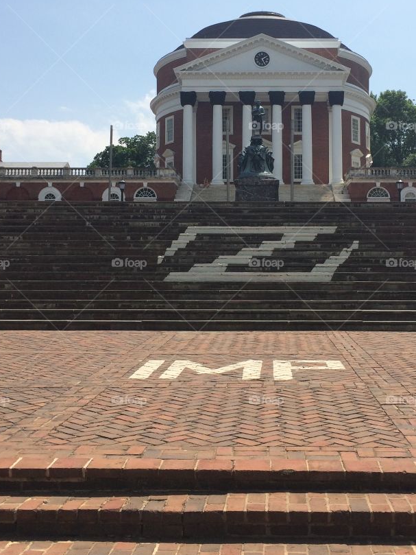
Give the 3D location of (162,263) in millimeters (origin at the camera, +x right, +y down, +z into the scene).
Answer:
(-1183, -379, 17031)

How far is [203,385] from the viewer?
8045mm

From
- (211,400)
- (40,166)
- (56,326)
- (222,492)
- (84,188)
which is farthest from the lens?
(40,166)

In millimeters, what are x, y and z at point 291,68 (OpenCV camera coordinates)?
(6465, -16168, 48177)

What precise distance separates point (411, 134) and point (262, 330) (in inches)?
2633

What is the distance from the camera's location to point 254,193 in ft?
88.8

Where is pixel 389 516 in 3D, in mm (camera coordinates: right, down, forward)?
(1256, 1638, 4486)

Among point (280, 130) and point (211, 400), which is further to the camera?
point (280, 130)

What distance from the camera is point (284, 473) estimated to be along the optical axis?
4939 millimetres

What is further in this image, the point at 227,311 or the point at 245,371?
the point at 227,311

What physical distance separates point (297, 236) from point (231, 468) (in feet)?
48.8

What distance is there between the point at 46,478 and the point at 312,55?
47.1m

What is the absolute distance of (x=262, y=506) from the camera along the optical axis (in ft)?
15.2

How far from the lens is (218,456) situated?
5.29 m

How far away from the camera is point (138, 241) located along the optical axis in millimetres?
18807

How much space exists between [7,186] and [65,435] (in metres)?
42.7

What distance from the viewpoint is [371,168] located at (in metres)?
44.1

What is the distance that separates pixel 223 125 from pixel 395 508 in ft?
165

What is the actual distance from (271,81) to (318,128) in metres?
5.67

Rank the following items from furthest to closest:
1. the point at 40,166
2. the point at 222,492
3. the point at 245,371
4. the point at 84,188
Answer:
the point at 40,166 > the point at 84,188 > the point at 245,371 > the point at 222,492

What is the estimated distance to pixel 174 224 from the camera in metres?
20.2

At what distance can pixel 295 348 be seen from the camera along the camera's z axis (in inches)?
435
